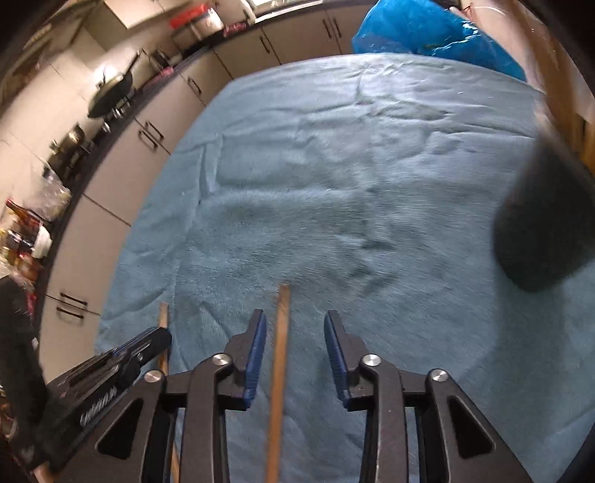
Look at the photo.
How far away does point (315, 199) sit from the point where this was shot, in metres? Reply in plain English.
Estimated at 0.173 m.
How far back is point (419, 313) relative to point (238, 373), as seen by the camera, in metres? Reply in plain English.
by 0.043 m
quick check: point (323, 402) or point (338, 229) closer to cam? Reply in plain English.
That's point (323, 402).
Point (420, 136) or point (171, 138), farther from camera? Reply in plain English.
Point (171, 138) is farther.
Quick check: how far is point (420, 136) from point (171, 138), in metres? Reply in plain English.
It's about 1.100 m.
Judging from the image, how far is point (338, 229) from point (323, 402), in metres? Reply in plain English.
Best guess: 0.114 m.
